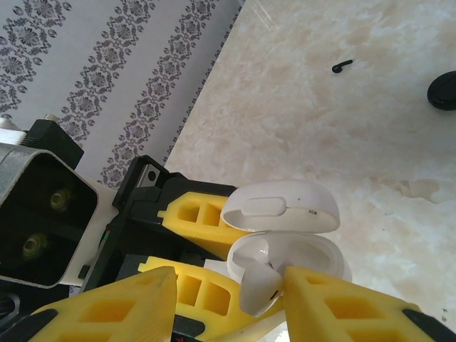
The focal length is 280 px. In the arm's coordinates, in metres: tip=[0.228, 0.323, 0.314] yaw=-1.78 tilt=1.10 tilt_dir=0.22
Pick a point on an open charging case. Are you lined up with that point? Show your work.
Open charging case: pixel (313, 257)
Spot straight below the gripper: (243, 282)
Gap right in the picture ≈ 0.021 m
Gap up in the picture ≈ 0.008 m
Picture right, in the arm's axes = (cos(yaw), sin(yaw)) = (cos(-1.78), sin(-1.78)) = (-0.208, -0.978)
Picture up, in the arm's axes = (-sin(yaw), cos(yaw)) = (0.978, -0.208)
Move = gap right · picture right + gap up · picture up = 0.021 · (-0.208, -0.978) + 0.008 · (0.978, -0.208) = (0.003, -0.022) m
Target = tip + move = (0.228, 0.323) + (0.003, -0.022) = (0.231, 0.301) m
Distance to move = √(0.003² + (-0.022)²) = 0.022 m
Lined up (within 0.02 m)? 0.022 ≥ 0.02, so no
